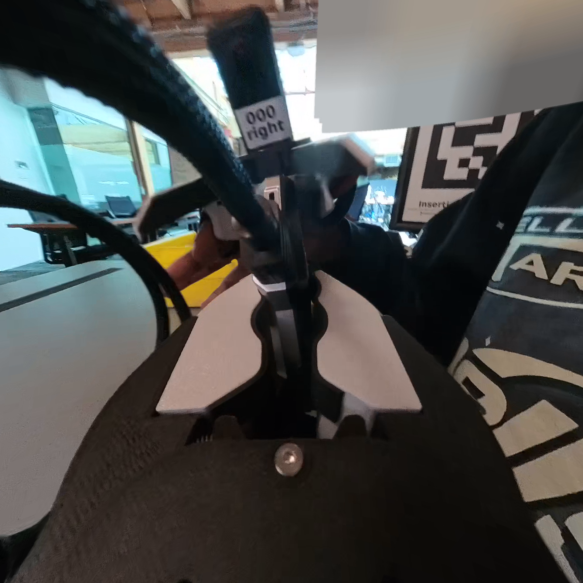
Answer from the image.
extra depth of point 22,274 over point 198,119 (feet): 11
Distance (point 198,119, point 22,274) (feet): 16
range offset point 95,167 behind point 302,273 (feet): 15
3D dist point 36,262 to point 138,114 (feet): 19
